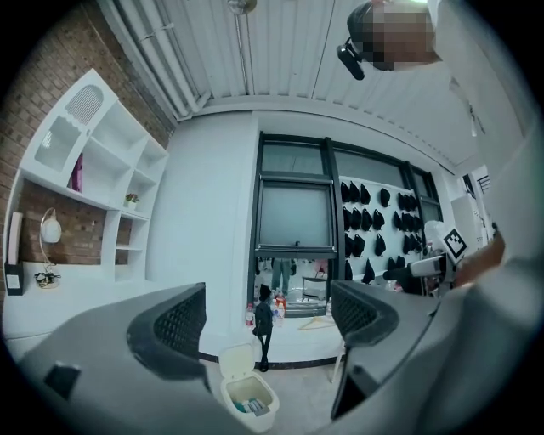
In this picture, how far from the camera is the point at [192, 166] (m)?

Estimated at 1.2 meters.

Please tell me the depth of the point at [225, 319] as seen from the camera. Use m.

Roughly 0.9 meters.

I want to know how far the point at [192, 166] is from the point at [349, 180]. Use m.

Best guess: 2.0 meters.

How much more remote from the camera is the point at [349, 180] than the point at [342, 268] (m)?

Roughly 0.4 meters.

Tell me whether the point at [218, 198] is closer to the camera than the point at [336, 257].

Yes

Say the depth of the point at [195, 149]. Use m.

About 1.3 meters from the camera.

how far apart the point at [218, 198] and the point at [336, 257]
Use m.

Somewhere around 1.4 meters.

